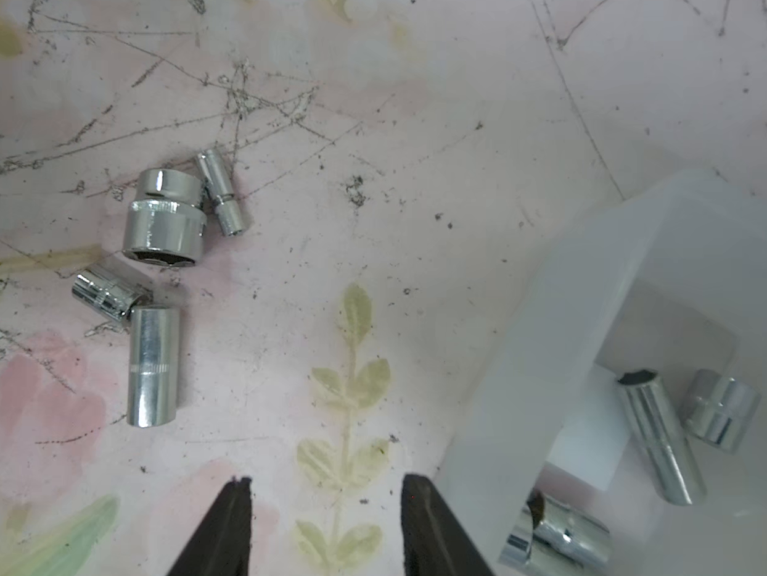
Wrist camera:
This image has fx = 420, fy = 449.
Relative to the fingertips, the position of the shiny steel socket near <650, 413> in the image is higher.
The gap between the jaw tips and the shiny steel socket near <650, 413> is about 0.151 m.
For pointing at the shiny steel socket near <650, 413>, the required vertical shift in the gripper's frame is down.
